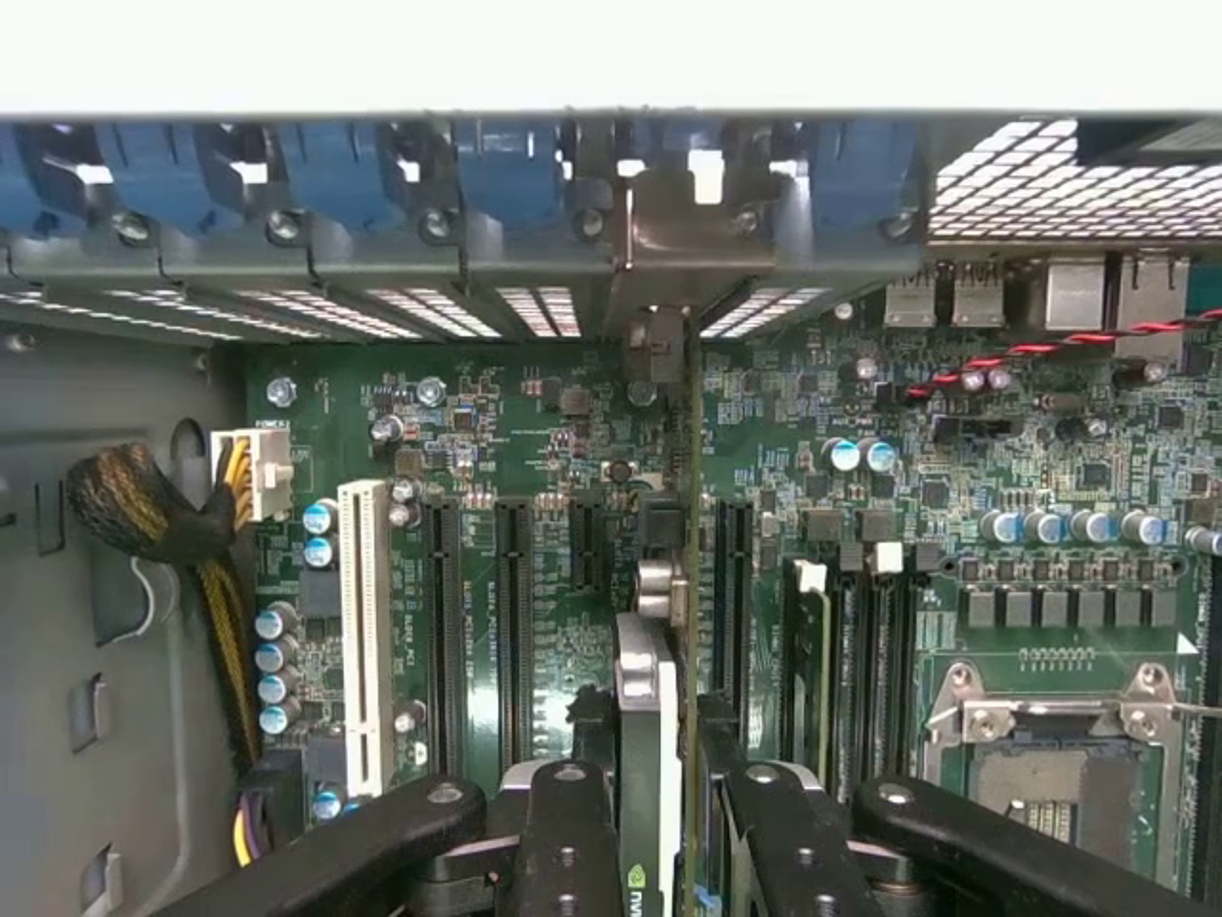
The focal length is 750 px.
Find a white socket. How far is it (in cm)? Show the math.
Pixel: (365, 633)
Endpoints: (342, 639), (392, 638)
Size in pixels = √((392 - 342)² + (639 - 638)²) = 50 px
True size ≈ 1.4 cm
Distance from the camera = focal length · true size / size in pixels = 750 · 1.4 / 50 = 21.0 cm
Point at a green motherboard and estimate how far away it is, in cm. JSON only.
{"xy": [516, 459], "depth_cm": 21.2}
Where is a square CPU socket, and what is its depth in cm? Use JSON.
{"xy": [1051, 763], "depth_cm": 21.7}
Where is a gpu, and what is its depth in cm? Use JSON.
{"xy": [652, 736], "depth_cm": 13.5}
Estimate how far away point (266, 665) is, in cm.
20.8
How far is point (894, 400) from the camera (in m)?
0.206
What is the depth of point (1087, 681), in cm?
21.7
